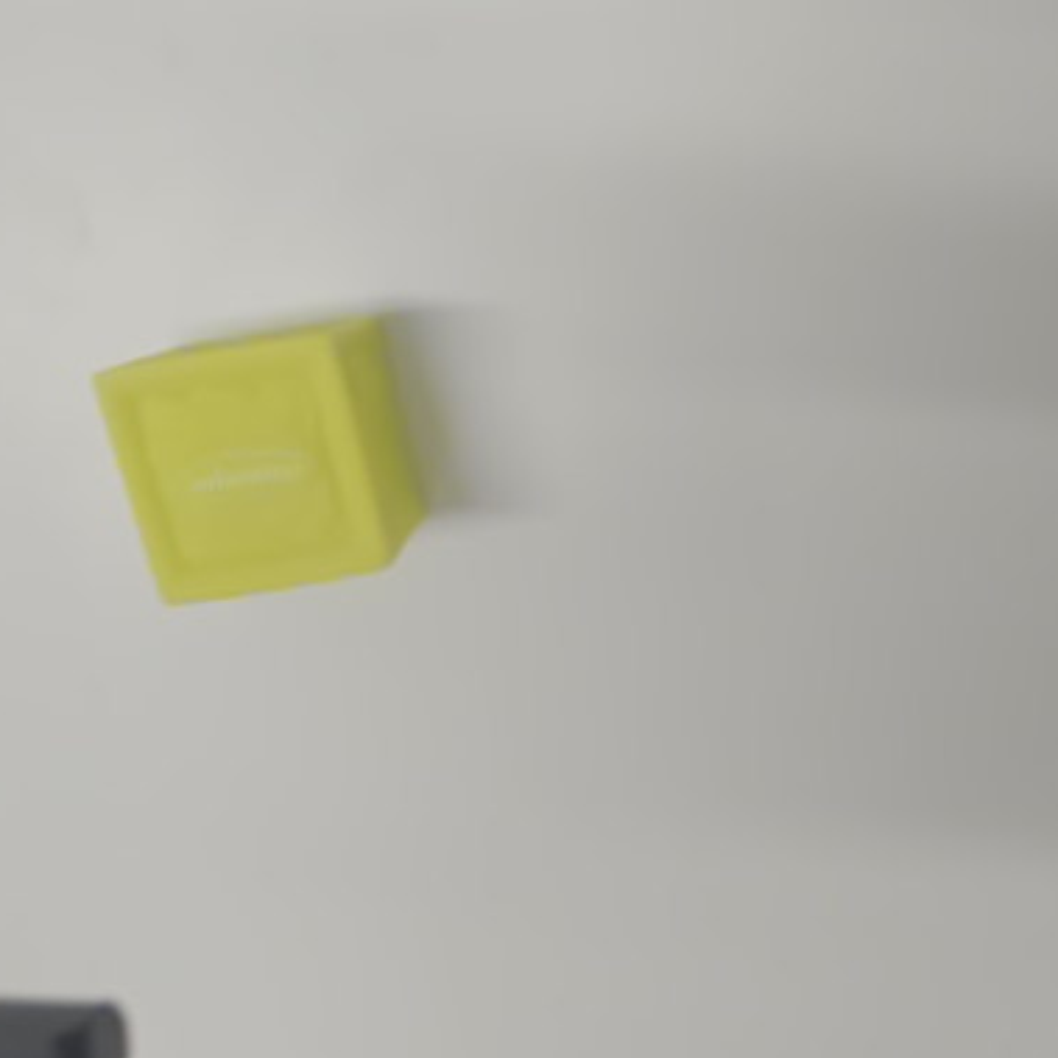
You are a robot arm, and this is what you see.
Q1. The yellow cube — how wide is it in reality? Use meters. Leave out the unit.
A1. 0.066

